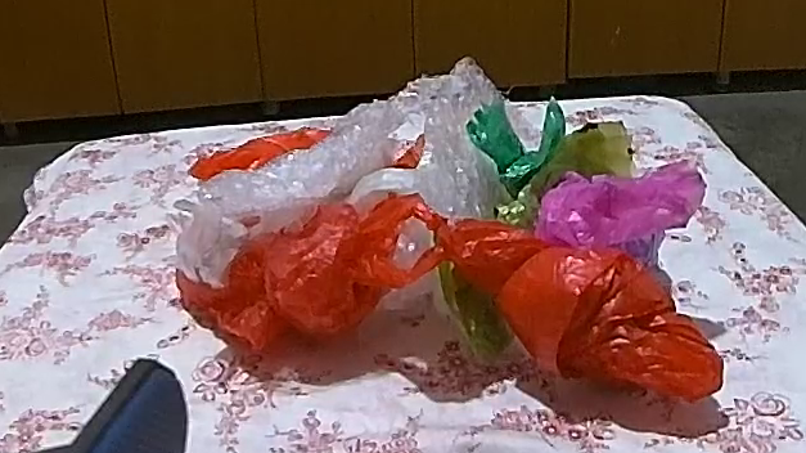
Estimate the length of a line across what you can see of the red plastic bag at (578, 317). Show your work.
Physical size ≈ 5.9 cm
Edge pixels: (565, 375), (595, 248)
Size in pixels = √((595 - 565)² + (375 - 248)²) = 130 px
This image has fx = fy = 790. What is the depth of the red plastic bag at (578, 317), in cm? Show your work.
Depth = focal length · physical size / size in pixels = 790 · 5.9 / 130 = 35.9 cm
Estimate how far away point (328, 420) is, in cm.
34.3
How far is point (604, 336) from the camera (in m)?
0.339
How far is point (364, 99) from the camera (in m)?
1.919
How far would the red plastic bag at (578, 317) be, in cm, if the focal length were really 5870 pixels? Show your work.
Depth = focal length · physical size / size in pixels = 5870 · 5.9 / 130 = 266.4 cm
